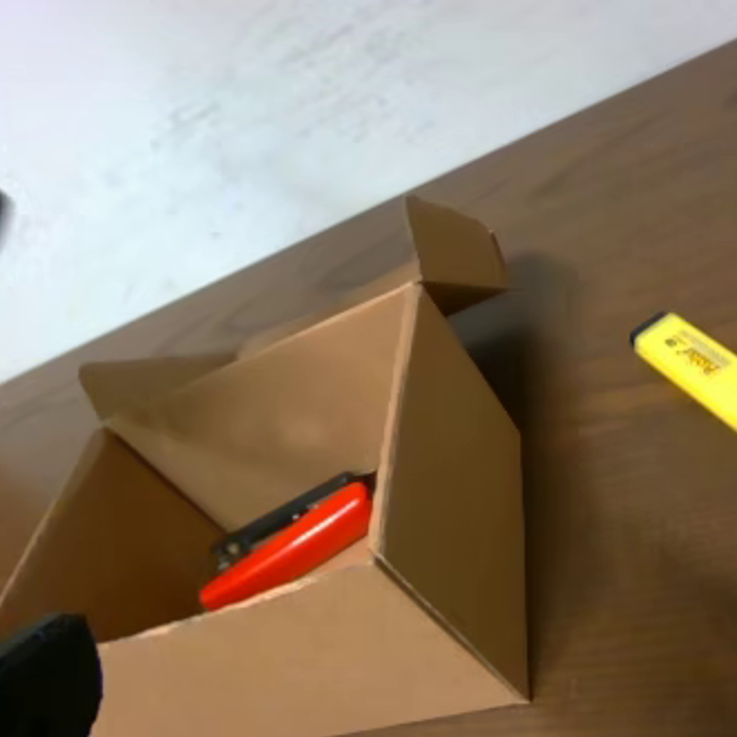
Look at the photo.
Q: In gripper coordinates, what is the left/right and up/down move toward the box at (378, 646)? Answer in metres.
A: 0.017 m to the left, then 0.097 m down
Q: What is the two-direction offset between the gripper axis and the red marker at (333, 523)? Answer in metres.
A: 0.047 m to the left, then 0.127 m down
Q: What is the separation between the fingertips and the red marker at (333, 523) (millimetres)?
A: 258 mm
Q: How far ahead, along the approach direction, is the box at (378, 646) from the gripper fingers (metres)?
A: 0.105 m
